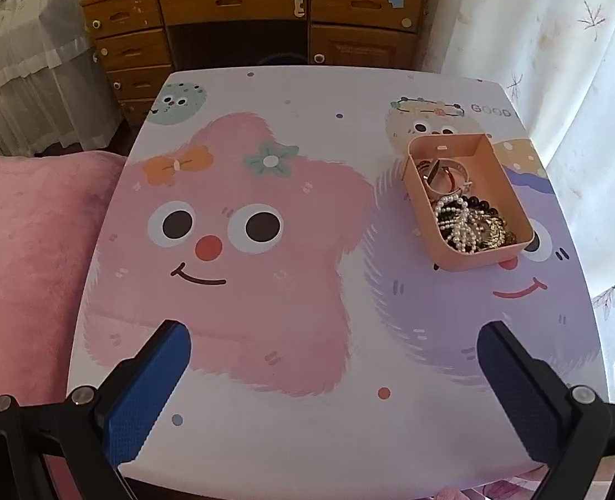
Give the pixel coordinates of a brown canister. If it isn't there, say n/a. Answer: n/a
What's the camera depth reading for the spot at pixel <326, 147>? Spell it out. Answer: Forty-eight centimetres
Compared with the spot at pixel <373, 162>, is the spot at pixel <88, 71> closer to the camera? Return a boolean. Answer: False
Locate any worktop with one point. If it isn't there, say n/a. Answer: <288, 451>
